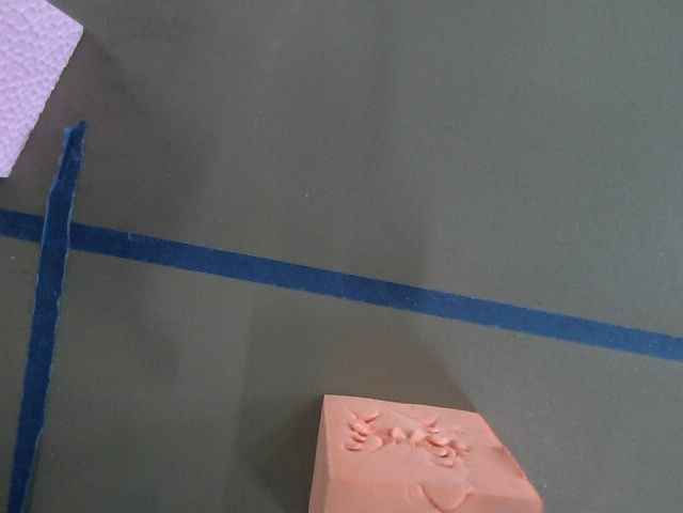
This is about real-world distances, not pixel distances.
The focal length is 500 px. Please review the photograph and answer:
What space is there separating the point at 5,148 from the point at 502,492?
0.191m

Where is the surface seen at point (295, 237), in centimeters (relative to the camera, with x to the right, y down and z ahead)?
(-1.7, -0.8, 18.5)

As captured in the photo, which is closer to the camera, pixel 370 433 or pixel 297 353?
pixel 370 433

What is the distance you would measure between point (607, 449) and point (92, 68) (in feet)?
0.805

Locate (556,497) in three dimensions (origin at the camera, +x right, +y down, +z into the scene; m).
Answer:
(0.088, 0.098, 0.202)

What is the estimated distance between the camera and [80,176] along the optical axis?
0.179m

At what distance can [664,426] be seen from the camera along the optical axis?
201mm

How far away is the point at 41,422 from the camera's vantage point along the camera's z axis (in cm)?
18.8

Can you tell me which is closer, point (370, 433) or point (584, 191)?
point (370, 433)

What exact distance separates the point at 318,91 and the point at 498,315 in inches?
4.29

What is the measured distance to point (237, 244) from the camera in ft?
0.605

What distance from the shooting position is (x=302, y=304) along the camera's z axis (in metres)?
0.188

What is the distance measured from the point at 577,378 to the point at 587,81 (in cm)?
11.4

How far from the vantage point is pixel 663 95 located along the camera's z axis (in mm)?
186

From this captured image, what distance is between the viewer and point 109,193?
0.591 feet

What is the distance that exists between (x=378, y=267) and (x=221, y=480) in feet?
0.339

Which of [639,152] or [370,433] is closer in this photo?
[370,433]

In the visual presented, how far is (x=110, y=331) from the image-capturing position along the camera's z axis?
0.185m

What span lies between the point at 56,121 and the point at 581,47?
0.193 metres

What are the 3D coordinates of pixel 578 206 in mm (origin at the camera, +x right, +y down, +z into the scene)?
(91, -20, 189)

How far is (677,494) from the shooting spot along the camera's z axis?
0.204 m
